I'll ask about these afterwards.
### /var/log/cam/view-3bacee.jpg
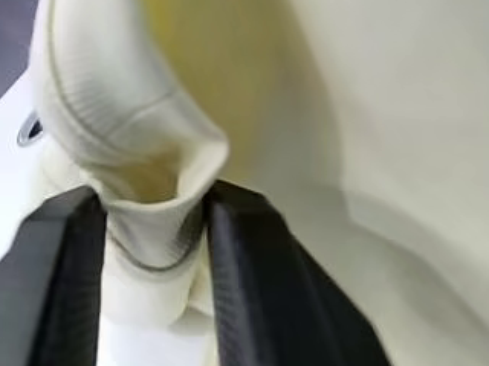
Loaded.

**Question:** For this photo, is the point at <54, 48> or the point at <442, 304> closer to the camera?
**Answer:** The point at <54, 48>.

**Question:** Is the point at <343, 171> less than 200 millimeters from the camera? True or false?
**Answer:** True.

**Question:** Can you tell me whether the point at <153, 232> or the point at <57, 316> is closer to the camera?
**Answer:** The point at <57, 316>.

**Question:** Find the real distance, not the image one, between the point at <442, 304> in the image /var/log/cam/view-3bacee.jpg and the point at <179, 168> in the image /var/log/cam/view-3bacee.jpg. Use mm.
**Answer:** 58 millimeters.

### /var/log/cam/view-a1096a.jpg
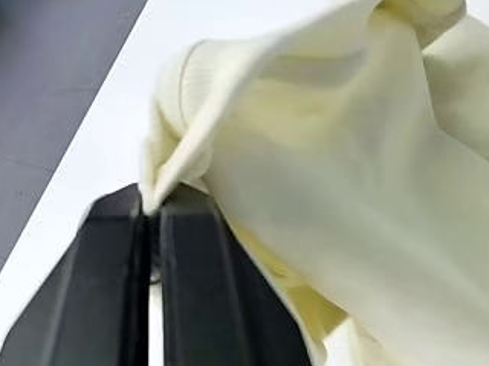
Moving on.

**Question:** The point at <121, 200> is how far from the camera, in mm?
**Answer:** 79 millimeters.

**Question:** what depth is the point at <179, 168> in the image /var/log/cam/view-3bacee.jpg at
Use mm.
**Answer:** 81 millimeters.

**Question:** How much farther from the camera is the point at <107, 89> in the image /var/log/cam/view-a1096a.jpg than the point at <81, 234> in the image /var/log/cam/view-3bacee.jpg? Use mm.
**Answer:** 602 millimeters.

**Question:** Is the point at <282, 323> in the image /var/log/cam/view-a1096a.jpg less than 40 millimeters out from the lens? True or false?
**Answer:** False.

